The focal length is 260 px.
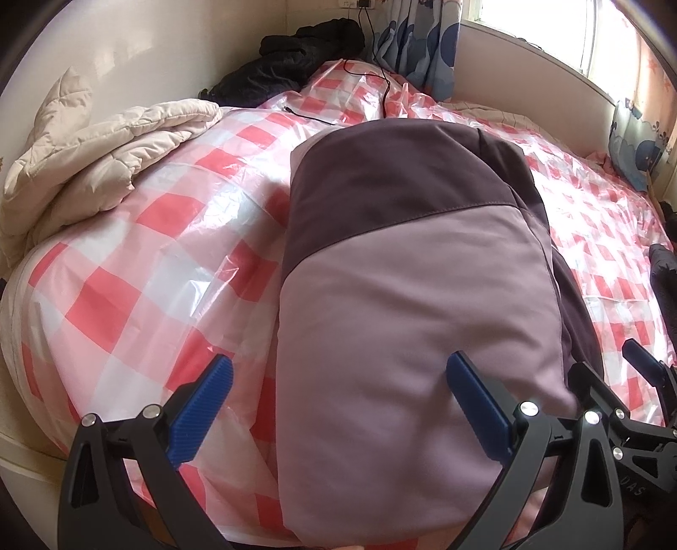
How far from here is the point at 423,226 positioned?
0.15m

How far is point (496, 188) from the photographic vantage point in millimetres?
158

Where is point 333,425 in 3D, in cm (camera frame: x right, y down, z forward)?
(-0.3, 7.0, 11.6)

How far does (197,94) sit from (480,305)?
810mm

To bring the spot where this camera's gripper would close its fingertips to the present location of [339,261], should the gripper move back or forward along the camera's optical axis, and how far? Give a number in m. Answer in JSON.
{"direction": "forward", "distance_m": 0.028}

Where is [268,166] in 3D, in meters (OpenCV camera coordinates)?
(-0.103, -0.170, 0.339)

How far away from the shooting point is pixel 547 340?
0.11 m

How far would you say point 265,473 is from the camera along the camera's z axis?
6.20 inches

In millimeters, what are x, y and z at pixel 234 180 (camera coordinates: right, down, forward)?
(-128, -127, 282)

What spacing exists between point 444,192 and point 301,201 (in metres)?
0.12

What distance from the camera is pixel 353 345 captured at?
130 mm

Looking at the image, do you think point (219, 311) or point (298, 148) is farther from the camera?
point (298, 148)

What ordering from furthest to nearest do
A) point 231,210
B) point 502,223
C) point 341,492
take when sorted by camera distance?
point 231,210
point 502,223
point 341,492

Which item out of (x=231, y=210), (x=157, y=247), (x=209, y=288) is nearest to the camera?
(x=157, y=247)

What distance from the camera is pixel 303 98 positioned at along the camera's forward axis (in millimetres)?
574

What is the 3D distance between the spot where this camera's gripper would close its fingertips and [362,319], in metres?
0.02

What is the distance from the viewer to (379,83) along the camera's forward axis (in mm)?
624

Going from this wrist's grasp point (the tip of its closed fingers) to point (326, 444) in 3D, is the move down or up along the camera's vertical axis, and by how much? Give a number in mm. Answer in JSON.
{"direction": "down", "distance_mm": 45}

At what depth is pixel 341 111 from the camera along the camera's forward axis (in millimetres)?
588

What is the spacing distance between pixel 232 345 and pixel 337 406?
0.14 meters

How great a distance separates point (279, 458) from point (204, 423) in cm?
7.4

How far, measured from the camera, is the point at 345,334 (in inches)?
5.29

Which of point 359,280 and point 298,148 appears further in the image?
point 298,148

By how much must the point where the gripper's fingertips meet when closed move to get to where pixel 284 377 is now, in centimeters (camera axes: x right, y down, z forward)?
(-3.3, 2.1, 1.6)

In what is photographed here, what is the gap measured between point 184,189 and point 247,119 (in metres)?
0.24

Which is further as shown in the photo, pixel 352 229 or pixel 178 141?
pixel 178 141

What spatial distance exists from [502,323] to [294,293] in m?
0.13
